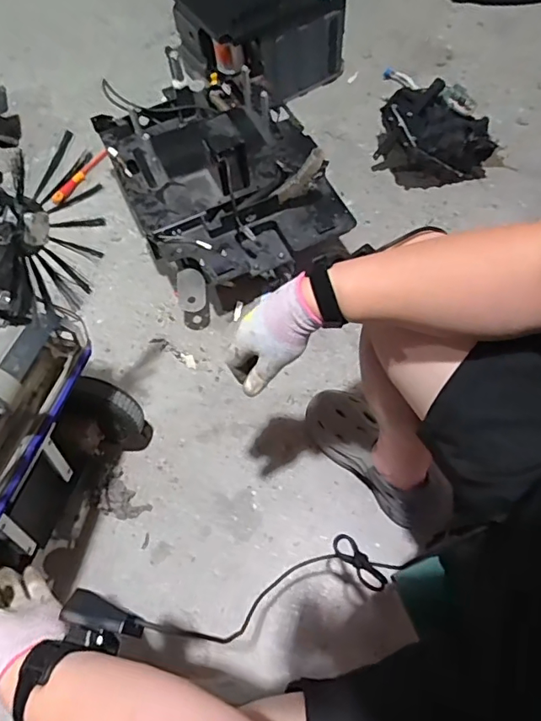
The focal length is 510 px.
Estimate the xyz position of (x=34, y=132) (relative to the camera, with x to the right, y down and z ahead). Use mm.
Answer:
(-650, -627, 1412)

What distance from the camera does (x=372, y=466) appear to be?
0.88 metres

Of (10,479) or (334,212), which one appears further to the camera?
(334,212)

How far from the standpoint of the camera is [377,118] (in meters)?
1.37

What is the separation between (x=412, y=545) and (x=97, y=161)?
1164 mm

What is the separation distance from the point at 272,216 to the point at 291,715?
88.9cm

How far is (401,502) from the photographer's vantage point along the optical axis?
35.30 inches

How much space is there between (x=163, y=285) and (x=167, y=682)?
952mm

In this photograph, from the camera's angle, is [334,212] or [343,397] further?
[334,212]

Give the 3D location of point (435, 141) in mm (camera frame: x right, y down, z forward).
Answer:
(362, -483, 1131)

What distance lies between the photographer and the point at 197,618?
885 mm

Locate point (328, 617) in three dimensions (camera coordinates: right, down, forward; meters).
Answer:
(0.096, 0.430, 0.858)

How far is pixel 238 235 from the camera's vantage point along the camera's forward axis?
1.08m

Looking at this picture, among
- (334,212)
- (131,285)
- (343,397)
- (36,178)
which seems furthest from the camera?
(36,178)

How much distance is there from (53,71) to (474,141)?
46.38 inches

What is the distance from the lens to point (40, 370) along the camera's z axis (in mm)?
734

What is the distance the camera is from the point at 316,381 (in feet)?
3.48

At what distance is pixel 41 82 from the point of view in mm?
1487

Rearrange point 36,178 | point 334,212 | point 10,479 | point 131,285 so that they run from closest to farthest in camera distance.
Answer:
point 10,479 → point 334,212 → point 131,285 → point 36,178

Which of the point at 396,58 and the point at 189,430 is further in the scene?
the point at 396,58

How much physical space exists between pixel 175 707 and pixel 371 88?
4.872 ft

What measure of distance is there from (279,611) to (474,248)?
0.68 meters

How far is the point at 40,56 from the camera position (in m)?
1.46
